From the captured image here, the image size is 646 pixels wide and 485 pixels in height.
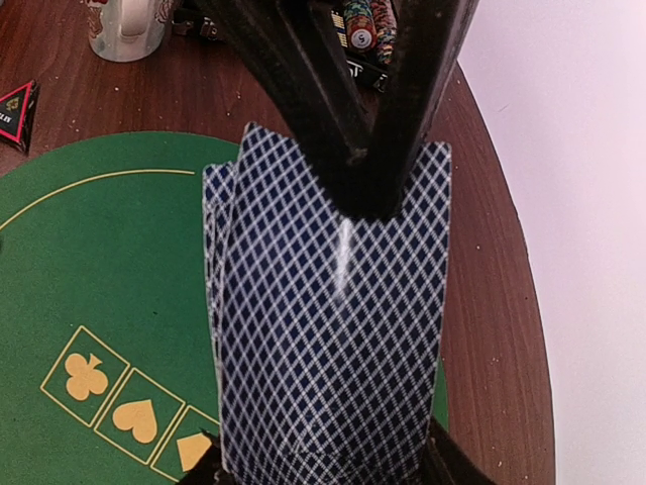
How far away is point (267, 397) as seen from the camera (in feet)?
0.220

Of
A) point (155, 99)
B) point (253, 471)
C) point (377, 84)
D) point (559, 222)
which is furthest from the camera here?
point (559, 222)

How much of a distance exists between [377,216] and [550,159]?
0.502 meters

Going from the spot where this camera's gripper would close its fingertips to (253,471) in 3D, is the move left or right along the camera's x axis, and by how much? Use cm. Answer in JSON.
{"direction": "left", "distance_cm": 1.8}

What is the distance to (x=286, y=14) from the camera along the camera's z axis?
70mm

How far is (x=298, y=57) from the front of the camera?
0.070m

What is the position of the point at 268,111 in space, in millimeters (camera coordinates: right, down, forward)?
(-56, -122, 308)

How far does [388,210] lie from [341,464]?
2.34 inches

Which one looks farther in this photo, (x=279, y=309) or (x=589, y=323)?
(x=589, y=323)

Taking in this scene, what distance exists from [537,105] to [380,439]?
55.9 centimetres

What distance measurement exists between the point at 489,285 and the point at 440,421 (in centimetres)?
18.1

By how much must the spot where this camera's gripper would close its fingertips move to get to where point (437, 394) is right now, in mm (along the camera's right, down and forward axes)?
(108, 99, 213)

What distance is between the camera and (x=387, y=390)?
0.071 meters

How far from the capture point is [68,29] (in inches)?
8.79

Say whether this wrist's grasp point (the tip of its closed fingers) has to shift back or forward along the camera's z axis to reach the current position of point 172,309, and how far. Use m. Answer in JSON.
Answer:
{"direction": "forward", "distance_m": 0.125}

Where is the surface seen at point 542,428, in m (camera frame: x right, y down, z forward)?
(0.318, 0.280, 0.384)

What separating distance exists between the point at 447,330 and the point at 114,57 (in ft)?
1.386

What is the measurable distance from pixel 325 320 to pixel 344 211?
2.4 centimetres

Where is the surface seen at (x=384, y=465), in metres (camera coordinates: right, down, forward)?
(0.013, 0.054, 0.069)

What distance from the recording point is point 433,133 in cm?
42.9

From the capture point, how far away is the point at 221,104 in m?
0.285

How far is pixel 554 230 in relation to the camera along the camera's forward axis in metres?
0.437

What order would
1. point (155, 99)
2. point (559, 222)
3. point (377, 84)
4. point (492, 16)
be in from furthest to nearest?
point (492, 16) > point (559, 222) > point (377, 84) > point (155, 99)

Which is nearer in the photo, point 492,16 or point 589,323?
point 589,323

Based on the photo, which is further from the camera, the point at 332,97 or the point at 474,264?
the point at 474,264

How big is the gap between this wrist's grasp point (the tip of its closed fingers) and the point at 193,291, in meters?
0.168

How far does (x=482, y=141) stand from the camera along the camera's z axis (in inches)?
19.49
